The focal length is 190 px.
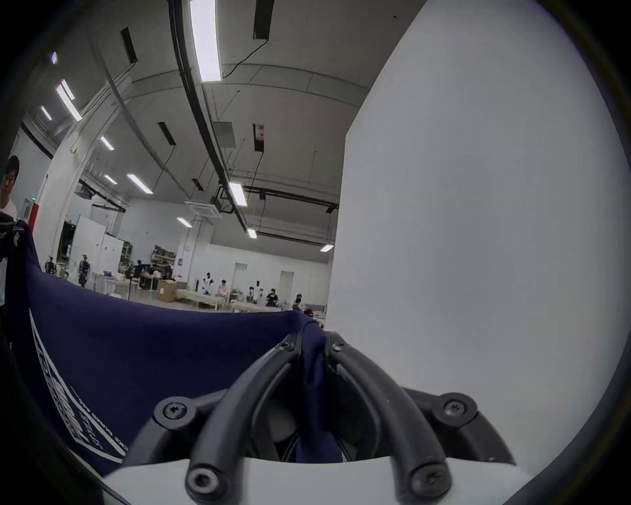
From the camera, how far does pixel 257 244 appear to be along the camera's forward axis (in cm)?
871.0

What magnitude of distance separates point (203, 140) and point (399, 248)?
350.9 centimetres

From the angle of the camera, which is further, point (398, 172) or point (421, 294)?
point (398, 172)

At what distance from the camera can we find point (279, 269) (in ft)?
28.833

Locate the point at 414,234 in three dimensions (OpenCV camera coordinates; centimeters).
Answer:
(33.9, -6.2, 57.7)

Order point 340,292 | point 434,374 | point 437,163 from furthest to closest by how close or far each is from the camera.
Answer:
1. point 340,292
2. point 437,163
3. point 434,374

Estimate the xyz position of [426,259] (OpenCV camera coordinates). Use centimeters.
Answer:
(33.7, 2.1, 50.2)

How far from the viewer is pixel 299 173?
239.13 inches

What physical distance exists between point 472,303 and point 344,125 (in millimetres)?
4869

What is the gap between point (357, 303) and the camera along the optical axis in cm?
91.2

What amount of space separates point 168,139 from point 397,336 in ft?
24.587

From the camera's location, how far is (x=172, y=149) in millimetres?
4666

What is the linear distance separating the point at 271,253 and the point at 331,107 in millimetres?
6815

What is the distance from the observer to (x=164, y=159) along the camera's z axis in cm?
510.5

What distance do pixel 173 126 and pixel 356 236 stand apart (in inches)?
252.58

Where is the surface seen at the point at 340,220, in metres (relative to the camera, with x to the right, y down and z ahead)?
(0.199, -0.263, 1.470)

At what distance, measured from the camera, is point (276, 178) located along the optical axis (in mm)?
6476

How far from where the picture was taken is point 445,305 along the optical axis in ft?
1.293

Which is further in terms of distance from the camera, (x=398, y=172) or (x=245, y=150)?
(x=245, y=150)

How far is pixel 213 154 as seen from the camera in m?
2.974

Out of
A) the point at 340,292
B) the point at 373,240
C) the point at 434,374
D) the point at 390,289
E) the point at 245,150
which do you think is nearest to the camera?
the point at 434,374

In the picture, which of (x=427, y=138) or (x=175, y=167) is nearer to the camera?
(x=427, y=138)

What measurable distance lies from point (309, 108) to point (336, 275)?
4.140 metres
